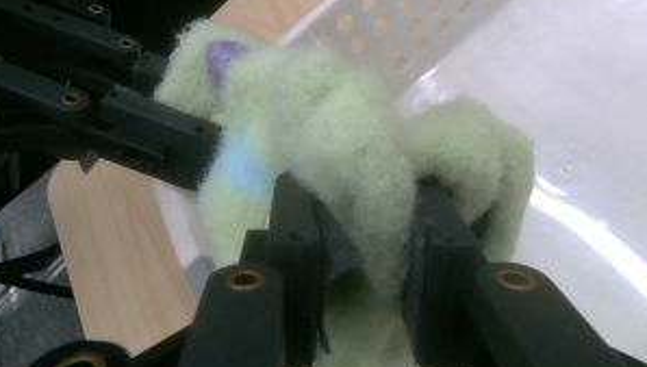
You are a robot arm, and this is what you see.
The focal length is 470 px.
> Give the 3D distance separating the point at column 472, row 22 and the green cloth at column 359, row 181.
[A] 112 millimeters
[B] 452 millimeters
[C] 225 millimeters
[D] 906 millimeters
C
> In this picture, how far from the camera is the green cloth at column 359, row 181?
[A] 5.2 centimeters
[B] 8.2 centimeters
B
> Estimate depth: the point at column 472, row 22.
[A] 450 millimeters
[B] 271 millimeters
B
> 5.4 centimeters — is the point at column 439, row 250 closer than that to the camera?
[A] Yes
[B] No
B
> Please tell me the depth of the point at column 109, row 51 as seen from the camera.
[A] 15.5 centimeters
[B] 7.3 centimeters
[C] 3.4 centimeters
A
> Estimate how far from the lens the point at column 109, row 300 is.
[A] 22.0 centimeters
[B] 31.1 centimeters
B
